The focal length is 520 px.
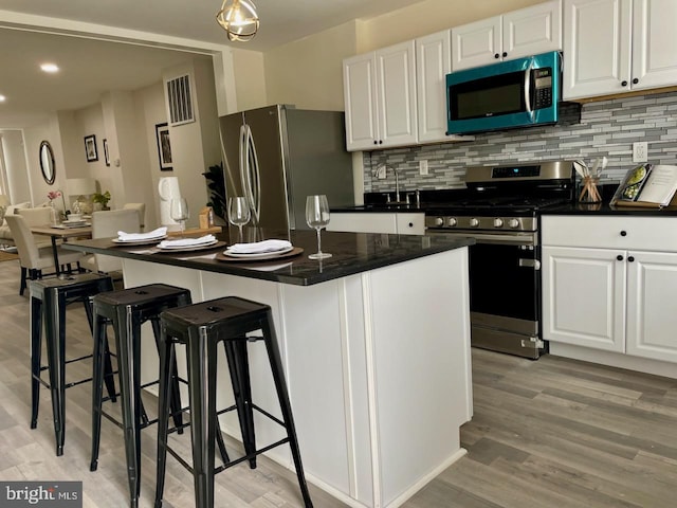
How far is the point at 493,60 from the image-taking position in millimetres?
3246

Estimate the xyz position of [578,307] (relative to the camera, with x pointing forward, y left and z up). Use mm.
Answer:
(2879, -1328, -296)

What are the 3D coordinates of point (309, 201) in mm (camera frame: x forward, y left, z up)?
(1710, 96, 172)

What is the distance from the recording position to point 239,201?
2365 millimetres

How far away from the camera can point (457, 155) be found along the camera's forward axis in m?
3.88

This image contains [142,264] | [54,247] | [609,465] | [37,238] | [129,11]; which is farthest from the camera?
[37,238]

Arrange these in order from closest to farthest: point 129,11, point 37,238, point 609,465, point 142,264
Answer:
point 609,465 → point 142,264 → point 129,11 → point 37,238

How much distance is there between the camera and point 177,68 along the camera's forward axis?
233 inches

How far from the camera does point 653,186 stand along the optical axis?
8.85 ft

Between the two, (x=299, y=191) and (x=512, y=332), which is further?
(x=299, y=191)

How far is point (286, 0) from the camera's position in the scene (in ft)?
12.0

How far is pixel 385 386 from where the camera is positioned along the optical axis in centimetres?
173

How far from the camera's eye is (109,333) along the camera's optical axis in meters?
3.98

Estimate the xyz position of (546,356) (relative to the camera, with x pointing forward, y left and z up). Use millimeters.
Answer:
(3107, -1243, -611)

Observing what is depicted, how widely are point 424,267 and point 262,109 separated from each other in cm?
266

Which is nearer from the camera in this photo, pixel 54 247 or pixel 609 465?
pixel 609 465

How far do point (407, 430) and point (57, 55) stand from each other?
214 inches

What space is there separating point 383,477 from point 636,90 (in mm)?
2375

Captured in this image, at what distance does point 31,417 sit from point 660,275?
10.6ft

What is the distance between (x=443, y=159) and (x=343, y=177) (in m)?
0.89

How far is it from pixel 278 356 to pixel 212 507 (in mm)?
480

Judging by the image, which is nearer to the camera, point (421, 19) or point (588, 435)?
point (588, 435)

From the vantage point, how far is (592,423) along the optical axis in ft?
7.41
